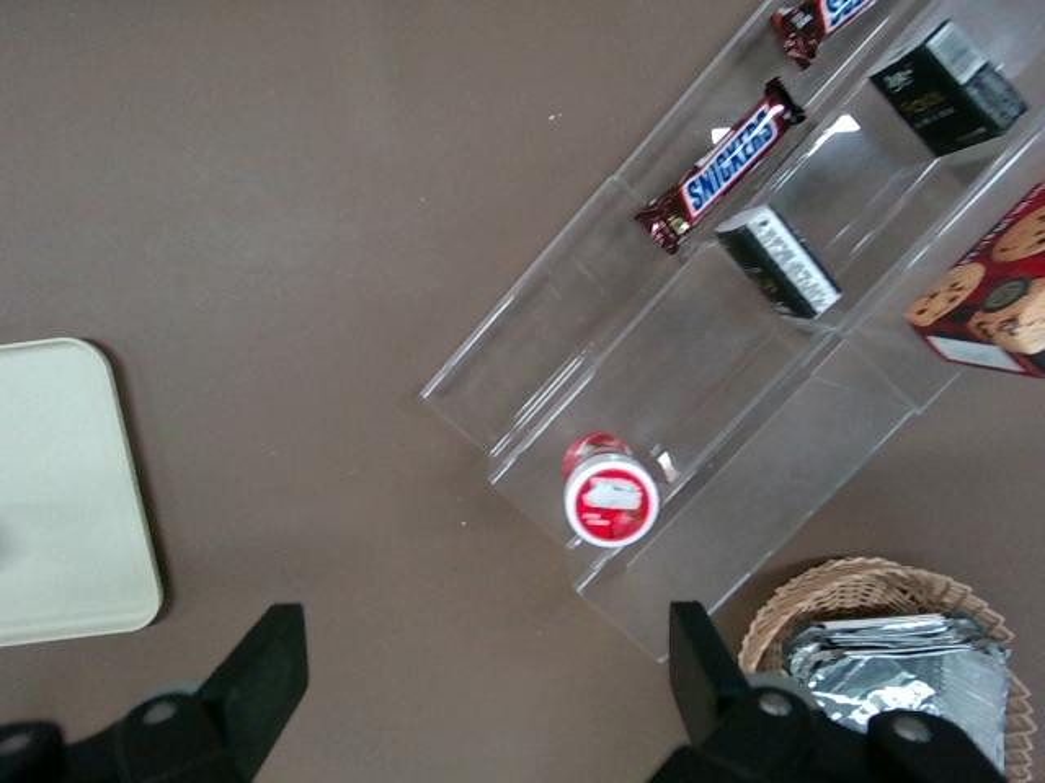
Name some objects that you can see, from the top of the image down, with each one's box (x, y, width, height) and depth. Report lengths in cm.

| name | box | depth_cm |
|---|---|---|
| clear acrylic tray | [425, 0, 620, 657] | 40.2 |
| small black box | [870, 21, 157, 134] | 36.4 |
| brown candy bar | [635, 78, 170, 175] | 47.0 |
| red cookie box | [906, 183, 139, 194] | 31.4 |
| small black box | [715, 206, 126, 112] | 37.5 |
| white plastic tray | [0, 338, 162, 308] | 55.7 |
| red white round container | [563, 432, 97, 116] | 37.1 |
| wicker basket | [740, 558, 297, 225] | 52.4 |
| silver foil package | [784, 615, 225, 155] | 49.4 |

